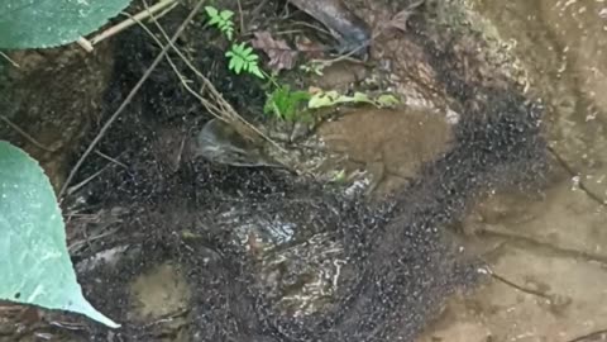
- Tell me the distance from the viewpoint to the green sprout near (244, 60).
a. 1.4m b. 0.7m
- a.
- In three-dimensional space, how far apart are the thin twig near (515, 285) and the brown fallen leaf near (275, 51)?
a. 0.2m b. 0.7m c. 0.3m
- c.
- What's the depth to the brown fallen leaf near (275, 51)?
a. 0.4m b. 0.9m c. 1.4m d. 0.6m
- c.
- Would the small plant near (285, 103) go between two walls 0.02m apart?
a. Yes b. No
- b.
